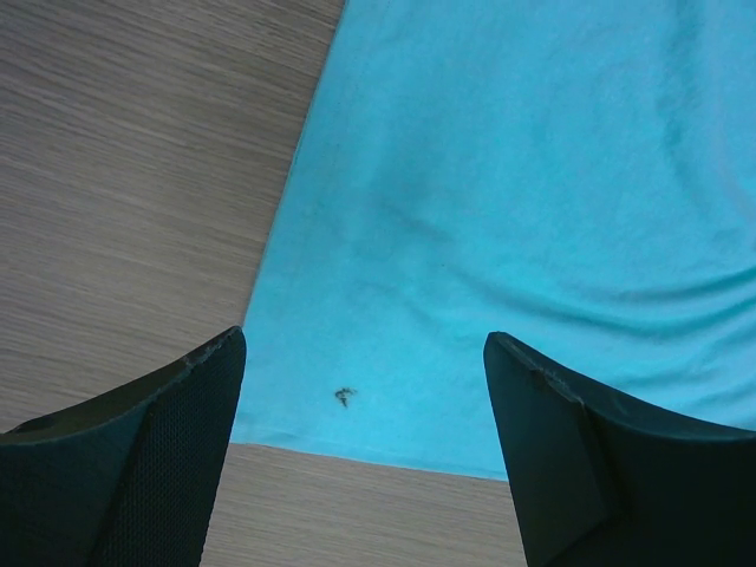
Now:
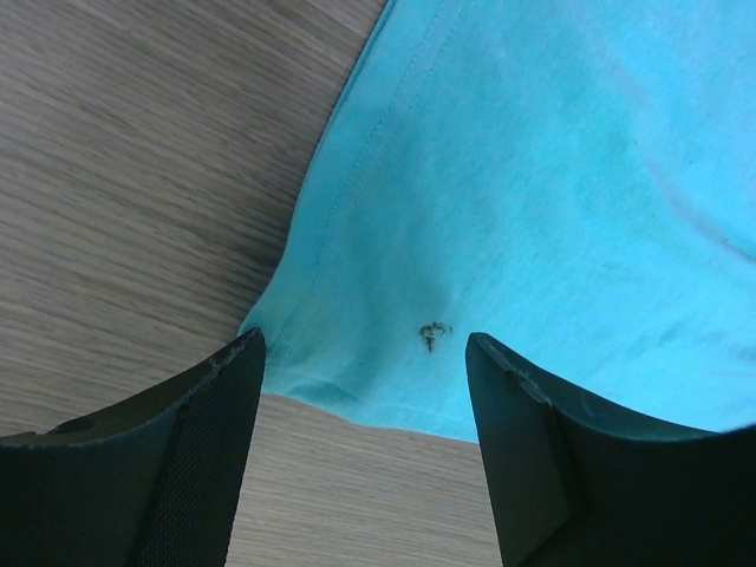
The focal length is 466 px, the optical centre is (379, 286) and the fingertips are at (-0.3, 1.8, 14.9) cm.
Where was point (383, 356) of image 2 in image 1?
[309, 408]
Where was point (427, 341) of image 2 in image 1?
[341, 401]
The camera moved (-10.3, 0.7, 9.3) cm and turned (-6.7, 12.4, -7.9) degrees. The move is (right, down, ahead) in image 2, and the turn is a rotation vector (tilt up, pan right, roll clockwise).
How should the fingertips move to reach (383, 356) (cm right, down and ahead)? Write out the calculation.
In image 1: (309, 408)
Lens distortion: small
With the camera's turn undone = (309, 408) rotated by (6.7, -12.4, 7.9) degrees = (190, 339)
Parallax in x = 190 - 383 = -193 px
Pixels from centre = 190 - 379 = -189 px
Depth = (focal length × move right - pixels from centre × move ahead) / parallax = (466 × (-10.3) - (-189) × 9.3) / (-193) = (-4799.8 - (-1757.7)) / (-193) = -3042.1 / (-193) = 15.8 cm
Right of the camera = (x - centre x) × depth / focal length = (383 - 379) × 15.8 / 466 = 0.1 cm
Down from the camera = (y - centre y) × depth / focal length = (356 - 286) × 15.8 / 466 = 2.4 cm
From the fingertips = (right, down, depth) - fingertips = (0.1, 2.4, 15.8) - (-0.3, 1.8, 14.9) = (0.4, 0.6, 0.9) cm
Would the fingertips close on that exact spot? maybe
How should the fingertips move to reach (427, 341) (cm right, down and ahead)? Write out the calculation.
In image 1: (341, 401)
Lens distortion: small
With the camera's turn undone = (341, 401) rotated by (6.7, -12.4, 7.9) degrees = (226, 335)
Parallax in x = 226 - 427 = -201 px
Pixels from centre = 226 - 379 = -153 px
Depth = (focal length × move right - pixels from centre × move ahead) / parallax = (466 × (-10.3) - (-153) × 9.3) / (-201) = (-4799.8 - (-1422.9)) / (-201) = -3376.9 / (-201) = 16.8 cm
Right of the camera = (x - centre x) × depth / focal length = (427 - 379) × 16.8 / 466 = 1.7 cm
Down from the camera = (y - centre y) × depth / focal length = (341 - 286) × 16.8 / 466 = 2.0 cm
From the fingertips = (right, down, depth) - fingertips = (1.7, 2.0, 16.8) - (-0.3, 1.8, 14.9) = (2.0, 0.2, 1.9) cm
Would the fingertips close on that exact spot? maybe
